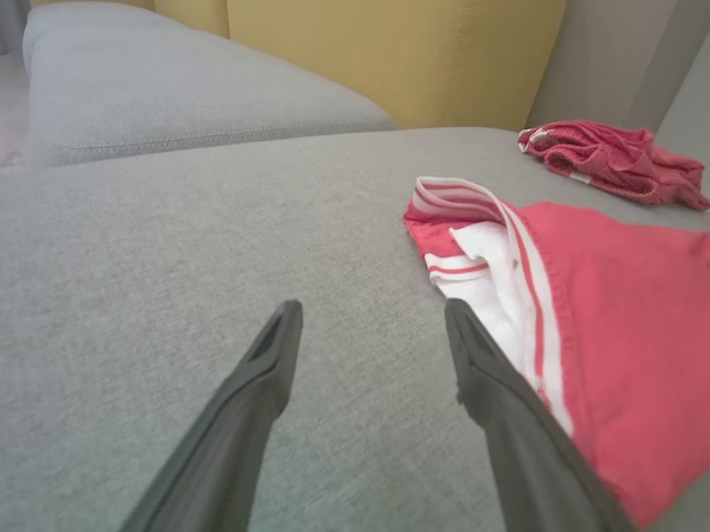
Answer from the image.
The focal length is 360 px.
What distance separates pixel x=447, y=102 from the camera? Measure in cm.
67.4
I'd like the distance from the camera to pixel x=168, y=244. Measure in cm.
19.0
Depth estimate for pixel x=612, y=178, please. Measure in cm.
32.6
